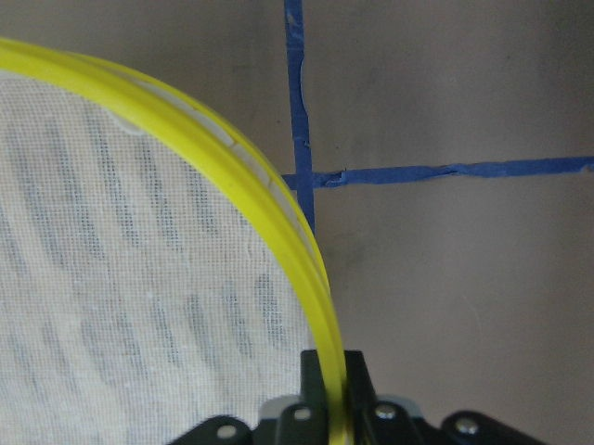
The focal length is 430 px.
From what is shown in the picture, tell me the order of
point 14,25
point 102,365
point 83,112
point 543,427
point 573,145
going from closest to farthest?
point 83,112
point 102,365
point 14,25
point 573,145
point 543,427

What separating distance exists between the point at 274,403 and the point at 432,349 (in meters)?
0.199

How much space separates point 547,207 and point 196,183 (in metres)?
0.229

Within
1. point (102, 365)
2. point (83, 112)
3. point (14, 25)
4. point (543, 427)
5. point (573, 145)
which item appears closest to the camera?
point (83, 112)

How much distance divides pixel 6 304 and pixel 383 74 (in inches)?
8.49

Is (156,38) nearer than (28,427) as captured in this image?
No

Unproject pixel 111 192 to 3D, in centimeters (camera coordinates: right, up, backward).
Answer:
(-6.4, 1.0, -14.8)

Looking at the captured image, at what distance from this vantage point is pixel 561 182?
0.880 feet

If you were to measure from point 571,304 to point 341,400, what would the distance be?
0.231 meters

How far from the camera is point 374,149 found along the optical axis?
26.0 centimetres

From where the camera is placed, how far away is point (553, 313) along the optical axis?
0.290 m

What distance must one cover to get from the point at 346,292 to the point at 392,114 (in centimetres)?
11.6

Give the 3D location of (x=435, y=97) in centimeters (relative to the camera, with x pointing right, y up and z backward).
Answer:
(8.0, 7.4, -25.4)

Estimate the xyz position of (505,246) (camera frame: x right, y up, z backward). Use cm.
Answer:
(13.3, -1.5, -27.8)

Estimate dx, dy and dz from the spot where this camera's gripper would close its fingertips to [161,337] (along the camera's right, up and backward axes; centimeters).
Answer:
(-6.4, 1.4, -0.4)

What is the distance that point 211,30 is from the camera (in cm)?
24.2

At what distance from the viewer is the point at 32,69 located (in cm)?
10.9

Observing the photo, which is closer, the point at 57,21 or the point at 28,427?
the point at 28,427

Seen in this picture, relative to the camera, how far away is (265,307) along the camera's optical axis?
159 mm

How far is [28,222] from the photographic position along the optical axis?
0.150 metres

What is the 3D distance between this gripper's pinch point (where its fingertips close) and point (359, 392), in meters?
0.034

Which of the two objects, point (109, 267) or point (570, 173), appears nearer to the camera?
point (109, 267)

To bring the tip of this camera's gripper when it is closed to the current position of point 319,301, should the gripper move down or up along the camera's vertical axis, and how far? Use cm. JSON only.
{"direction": "up", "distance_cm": 3.4}

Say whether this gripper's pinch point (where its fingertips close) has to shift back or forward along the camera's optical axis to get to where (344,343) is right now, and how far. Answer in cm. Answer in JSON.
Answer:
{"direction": "forward", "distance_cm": 13.2}

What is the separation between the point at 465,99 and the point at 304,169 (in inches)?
4.06

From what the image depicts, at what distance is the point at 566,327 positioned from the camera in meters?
0.293

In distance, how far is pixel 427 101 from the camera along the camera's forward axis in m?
0.254
